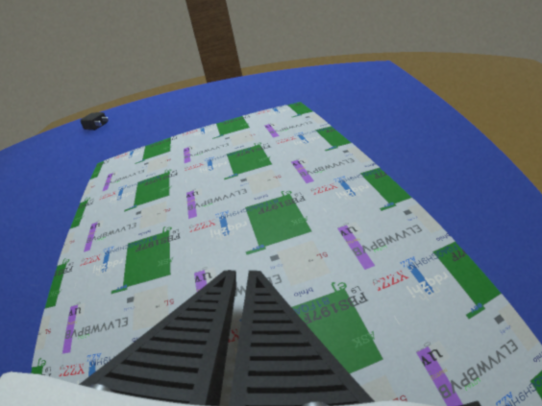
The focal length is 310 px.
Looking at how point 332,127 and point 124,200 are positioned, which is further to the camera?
point 332,127

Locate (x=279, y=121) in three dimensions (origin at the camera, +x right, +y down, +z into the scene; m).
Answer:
(0.007, -0.071, 0.261)

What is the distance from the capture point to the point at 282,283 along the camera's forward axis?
126 millimetres

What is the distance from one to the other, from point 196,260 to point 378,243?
86 mm

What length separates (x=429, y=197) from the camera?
6.03 inches

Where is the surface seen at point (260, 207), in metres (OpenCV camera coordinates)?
(-0.006, 0.003, 0.169)

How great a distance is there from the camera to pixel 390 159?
0.614ft

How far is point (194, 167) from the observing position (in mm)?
220

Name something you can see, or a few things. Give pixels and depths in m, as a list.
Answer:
- charger (93,121): 0.361 m

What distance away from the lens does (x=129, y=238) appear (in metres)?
0.17

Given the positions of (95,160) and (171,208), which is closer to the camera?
(171,208)

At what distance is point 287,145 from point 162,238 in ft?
0.37

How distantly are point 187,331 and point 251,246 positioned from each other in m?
0.07

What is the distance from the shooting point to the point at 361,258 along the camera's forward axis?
129 millimetres

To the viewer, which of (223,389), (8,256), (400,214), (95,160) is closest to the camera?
(223,389)

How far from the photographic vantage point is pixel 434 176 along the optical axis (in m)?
0.17

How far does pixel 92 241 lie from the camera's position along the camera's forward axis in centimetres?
17.0

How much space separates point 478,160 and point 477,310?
0.12m
